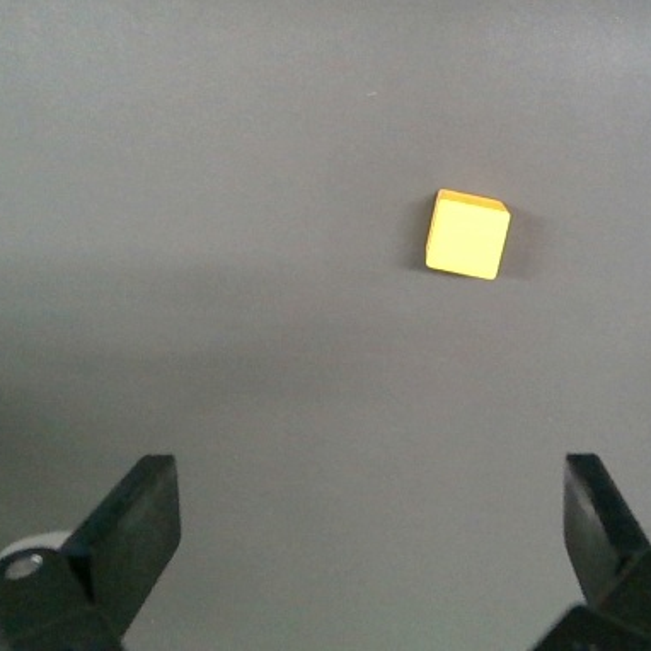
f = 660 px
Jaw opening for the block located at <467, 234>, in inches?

2.0 in.

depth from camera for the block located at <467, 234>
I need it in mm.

461 mm.

